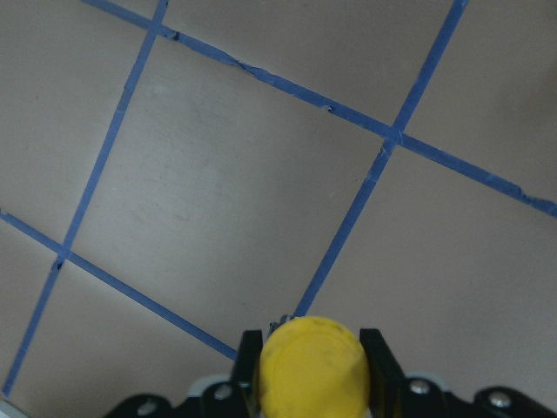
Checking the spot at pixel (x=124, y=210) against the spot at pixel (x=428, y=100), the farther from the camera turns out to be the spot at pixel (x=124, y=210).
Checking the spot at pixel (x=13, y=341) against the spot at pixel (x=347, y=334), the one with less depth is the spot at pixel (x=347, y=334).
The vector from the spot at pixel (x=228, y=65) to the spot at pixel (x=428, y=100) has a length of 17.2 centimetres.
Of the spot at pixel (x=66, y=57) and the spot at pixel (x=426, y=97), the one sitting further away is the spot at pixel (x=66, y=57).
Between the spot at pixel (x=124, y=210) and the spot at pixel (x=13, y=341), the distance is 20.6 centimetres.
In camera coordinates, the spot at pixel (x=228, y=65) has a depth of 35.6 centimetres.
